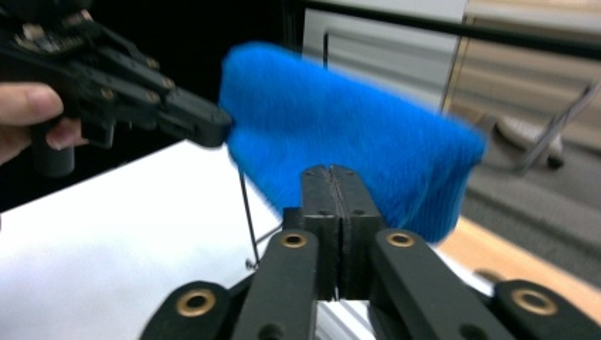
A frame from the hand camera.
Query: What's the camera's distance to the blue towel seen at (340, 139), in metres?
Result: 0.138 m
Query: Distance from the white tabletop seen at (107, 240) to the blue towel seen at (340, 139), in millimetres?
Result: 425 mm
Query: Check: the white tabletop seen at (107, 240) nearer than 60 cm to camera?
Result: yes
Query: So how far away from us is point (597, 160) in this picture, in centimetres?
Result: 146.2 cm
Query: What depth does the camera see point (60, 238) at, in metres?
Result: 0.432 m
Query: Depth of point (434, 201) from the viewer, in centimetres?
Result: 12.4 cm
